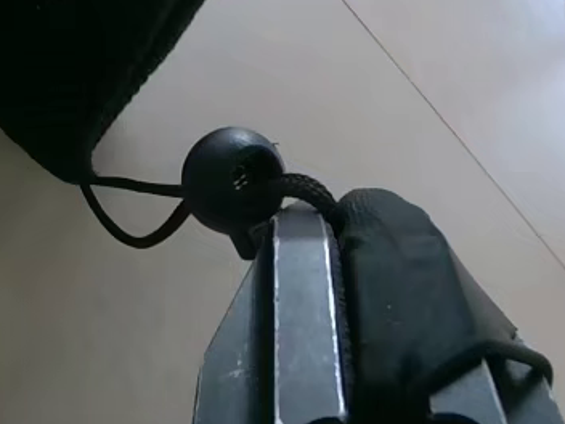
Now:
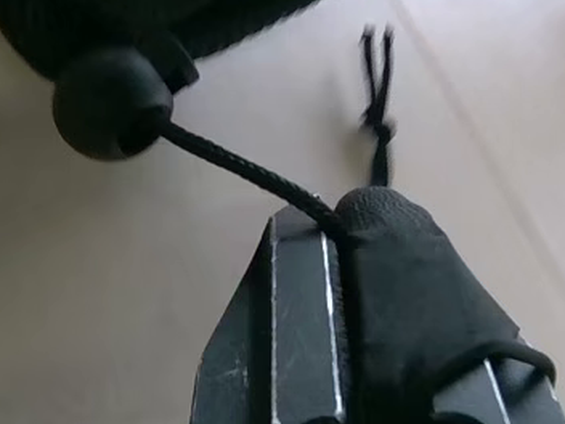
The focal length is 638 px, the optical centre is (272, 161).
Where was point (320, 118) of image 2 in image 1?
out of view
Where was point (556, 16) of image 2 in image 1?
out of view
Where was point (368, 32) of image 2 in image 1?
out of view
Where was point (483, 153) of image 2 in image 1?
out of view
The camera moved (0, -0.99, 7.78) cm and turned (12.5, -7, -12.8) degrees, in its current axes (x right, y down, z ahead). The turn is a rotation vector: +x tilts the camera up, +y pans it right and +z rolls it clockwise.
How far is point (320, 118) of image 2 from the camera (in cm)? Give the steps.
Match in image 1: out of view, so can't triangulate
Estimated depth ≈ 15.8 cm
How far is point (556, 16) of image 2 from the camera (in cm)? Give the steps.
Match in image 1: out of view, so can't triangulate
Estimated depth ≈ 27.4 cm
